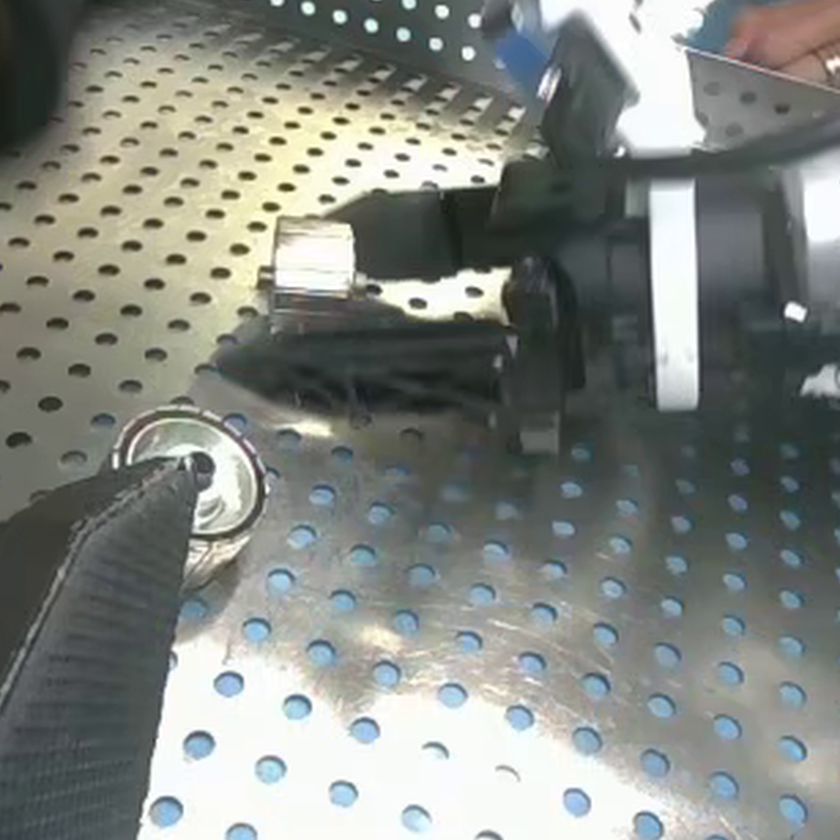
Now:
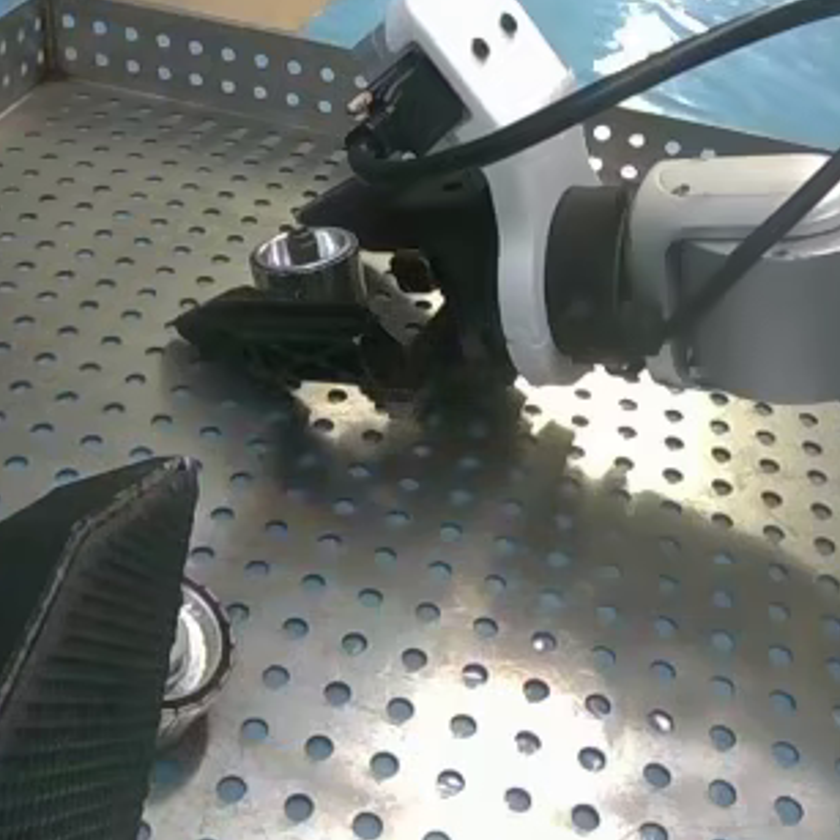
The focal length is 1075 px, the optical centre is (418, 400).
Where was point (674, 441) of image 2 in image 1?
hidden
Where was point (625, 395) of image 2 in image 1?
hidden
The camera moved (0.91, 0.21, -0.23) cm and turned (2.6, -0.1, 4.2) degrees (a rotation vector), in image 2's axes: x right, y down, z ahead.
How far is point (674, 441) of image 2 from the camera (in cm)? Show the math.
Match in image 1: hidden, so can't triangulate
Depth by eye ≈ 32.3 cm
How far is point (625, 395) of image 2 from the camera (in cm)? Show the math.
Match in image 1: hidden, so can't triangulate
Depth by eye ≈ 33.6 cm
